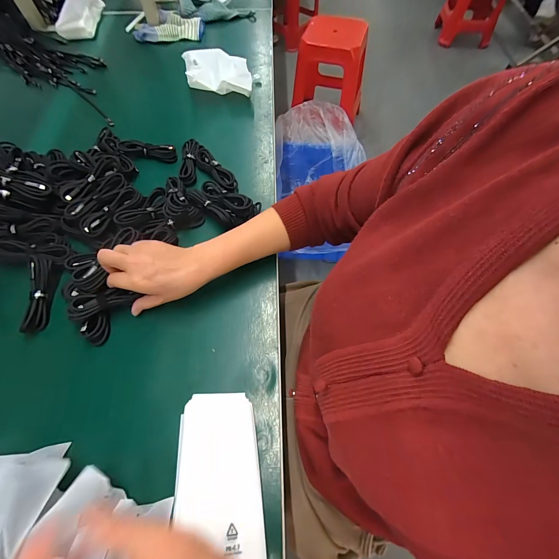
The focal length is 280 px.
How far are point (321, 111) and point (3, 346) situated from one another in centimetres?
152.7

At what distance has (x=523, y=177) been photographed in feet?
0.569

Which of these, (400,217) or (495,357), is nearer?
(495,357)

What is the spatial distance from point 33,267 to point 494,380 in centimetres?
55.5

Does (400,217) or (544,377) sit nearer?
(544,377)

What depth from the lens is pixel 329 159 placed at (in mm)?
1434

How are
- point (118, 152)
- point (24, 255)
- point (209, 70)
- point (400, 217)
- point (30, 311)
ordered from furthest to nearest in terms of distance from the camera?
point (209, 70) → point (118, 152) → point (24, 255) → point (30, 311) → point (400, 217)

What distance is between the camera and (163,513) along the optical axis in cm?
30.2

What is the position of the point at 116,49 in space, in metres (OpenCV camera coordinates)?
(-0.434, -0.613, 0.743)

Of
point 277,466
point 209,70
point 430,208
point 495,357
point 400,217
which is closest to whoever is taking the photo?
point 495,357

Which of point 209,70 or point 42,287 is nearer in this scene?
point 42,287

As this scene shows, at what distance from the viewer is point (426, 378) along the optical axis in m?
0.188

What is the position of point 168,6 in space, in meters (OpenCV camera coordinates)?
(-0.350, -0.861, 0.879)

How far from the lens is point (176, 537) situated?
0.617 feet

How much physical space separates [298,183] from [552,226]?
59.19 inches

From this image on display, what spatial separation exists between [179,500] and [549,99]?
1.576 ft

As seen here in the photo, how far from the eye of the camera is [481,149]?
0.200 m

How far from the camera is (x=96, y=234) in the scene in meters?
0.454

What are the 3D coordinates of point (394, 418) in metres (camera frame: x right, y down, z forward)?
(0.082, 0.099, 0.199)

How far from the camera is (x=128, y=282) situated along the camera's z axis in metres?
0.352

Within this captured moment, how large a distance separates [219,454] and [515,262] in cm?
35.5

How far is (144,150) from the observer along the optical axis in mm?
555

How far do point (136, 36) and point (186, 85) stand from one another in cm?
32.5
